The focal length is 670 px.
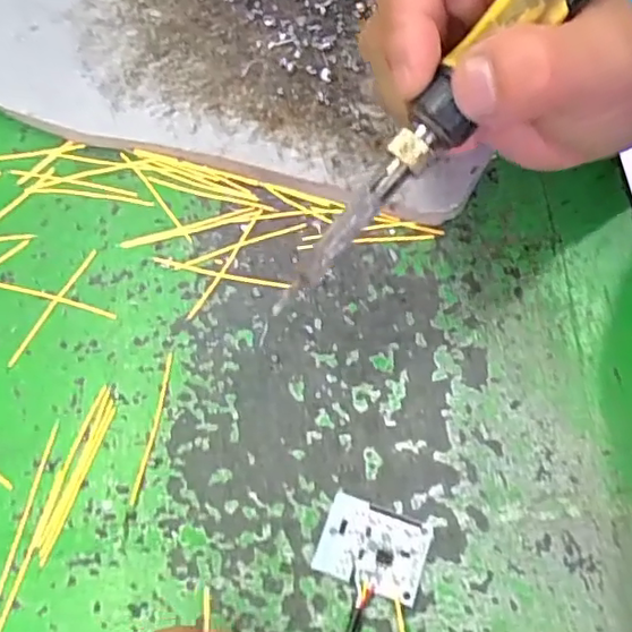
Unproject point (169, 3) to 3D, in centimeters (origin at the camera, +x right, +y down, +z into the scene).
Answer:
(-6.6, -14.1, 30.3)

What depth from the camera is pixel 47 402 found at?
0.761ft

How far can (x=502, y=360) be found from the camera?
237 millimetres

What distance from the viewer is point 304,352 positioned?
0.785 feet

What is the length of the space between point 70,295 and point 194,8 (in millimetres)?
144

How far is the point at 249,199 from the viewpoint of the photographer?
0.27m

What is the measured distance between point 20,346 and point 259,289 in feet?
0.29

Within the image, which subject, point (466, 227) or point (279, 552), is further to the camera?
point (466, 227)

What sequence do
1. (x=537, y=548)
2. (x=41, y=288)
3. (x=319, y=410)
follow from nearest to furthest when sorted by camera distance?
(x=537, y=548)
(x=319, y=410)
(x=41, y=288)

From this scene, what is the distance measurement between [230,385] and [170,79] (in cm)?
13.8

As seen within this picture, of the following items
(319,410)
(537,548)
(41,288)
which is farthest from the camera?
(41,288)

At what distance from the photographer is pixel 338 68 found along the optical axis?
282 millimetres

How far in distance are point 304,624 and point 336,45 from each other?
8.83 inches

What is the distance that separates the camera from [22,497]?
21.7 centimetres

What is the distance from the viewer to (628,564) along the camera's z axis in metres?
0.21

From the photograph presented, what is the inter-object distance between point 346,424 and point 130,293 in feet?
0.31

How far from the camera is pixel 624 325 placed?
240mm

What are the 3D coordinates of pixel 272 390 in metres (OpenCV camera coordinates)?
(-0.015, 0.026, 0.233)

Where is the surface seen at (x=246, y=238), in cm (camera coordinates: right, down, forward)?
(-2.7, -3.0, 26.0)

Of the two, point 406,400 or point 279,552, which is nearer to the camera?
point 279,552

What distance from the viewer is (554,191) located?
26.7 cm

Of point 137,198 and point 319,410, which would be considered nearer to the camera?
point 319,410

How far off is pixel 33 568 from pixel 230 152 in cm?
16.3
